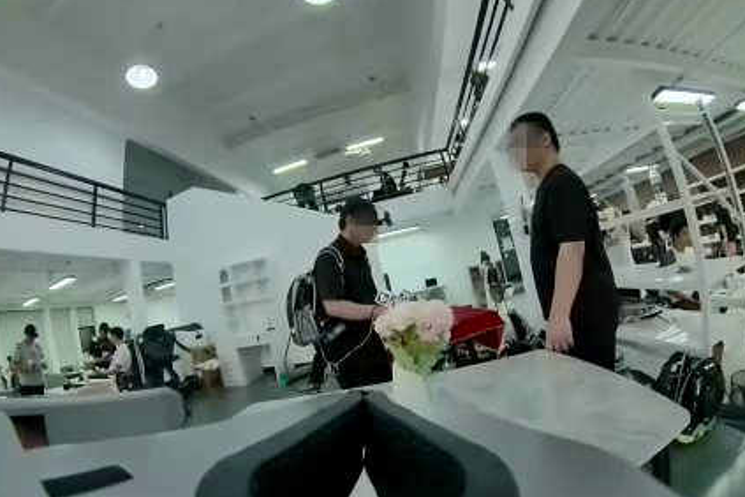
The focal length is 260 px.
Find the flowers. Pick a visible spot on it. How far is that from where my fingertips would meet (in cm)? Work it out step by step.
Where the fingertips would meet: at (349, 387), depth: about 10.7 cm
Flowers: at (416, 332), depth: about 48.3 cm
Ahead = object depth - fingertip depth = 48.3 - 10.7 = 37.6 cm
Right of the fingertips: about 10.2 cm
Down from the fingertips: about 7.6 cm
Straight-line distance = sqrt(ahead^2 + right^2 + down^2) = sqrt(37.6^2 + 10.2^2 + 7.6^2) = 39.7 cm
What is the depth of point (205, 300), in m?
4.248
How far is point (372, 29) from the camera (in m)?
4.347
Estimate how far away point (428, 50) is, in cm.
431.7
